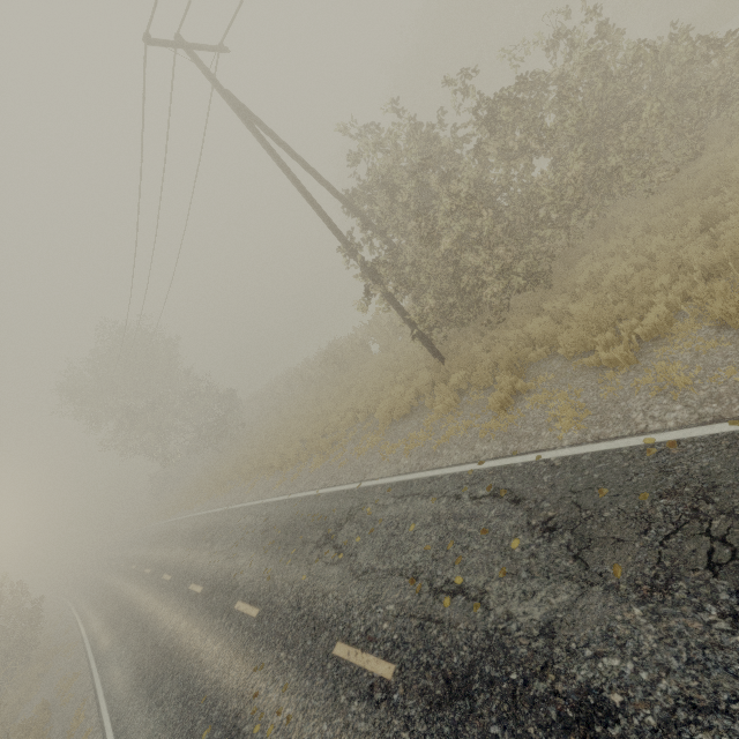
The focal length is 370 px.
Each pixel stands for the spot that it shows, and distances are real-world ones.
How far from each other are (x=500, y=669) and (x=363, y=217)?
1224cm

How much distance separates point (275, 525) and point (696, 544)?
36.2ft

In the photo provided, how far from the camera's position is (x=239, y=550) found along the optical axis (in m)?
12.7

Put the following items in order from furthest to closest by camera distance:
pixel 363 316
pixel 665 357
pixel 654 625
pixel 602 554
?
pixel 363 316 > pixel 665 357 > pixel 602 554 > pixel 654 625

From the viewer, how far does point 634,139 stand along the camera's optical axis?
9359mm

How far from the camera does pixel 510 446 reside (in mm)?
7211

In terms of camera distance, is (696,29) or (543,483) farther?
(696,29)

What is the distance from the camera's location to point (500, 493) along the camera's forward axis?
20.3ft

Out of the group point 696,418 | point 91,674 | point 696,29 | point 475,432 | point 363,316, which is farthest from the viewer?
point 363,316

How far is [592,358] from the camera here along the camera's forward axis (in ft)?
23.5

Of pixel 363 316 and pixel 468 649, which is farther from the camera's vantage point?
pixel 363 316

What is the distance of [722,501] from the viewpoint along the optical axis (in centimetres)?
390

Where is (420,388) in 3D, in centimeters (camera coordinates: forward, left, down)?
(1208, -168, 62)

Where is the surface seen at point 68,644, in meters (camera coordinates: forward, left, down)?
(21.17, 17.24, 15.78)

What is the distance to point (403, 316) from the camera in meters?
12.0

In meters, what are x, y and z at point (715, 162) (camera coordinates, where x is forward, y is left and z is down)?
(9.60, -8.99, -5.39)

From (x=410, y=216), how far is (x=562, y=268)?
507 centimetres

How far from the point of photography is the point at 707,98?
9680 millimetres

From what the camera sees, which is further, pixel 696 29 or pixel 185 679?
pixel 696 29
